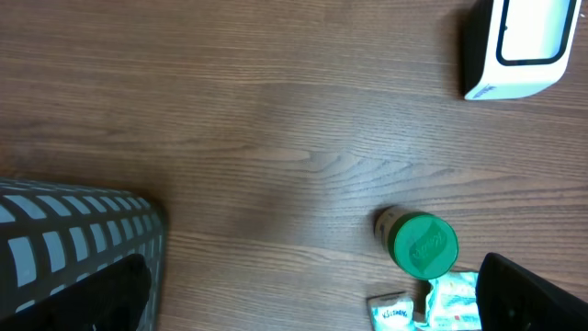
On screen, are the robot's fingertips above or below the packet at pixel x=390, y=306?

above

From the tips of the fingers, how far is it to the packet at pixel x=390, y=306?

31.2 cm

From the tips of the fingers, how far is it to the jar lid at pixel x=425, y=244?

24.5 cm

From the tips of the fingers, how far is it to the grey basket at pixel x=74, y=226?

18.3 cm

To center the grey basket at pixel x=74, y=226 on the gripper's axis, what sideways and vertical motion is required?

left: 14.9 cm; down: 5.3 cm

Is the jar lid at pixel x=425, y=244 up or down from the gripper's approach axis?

down

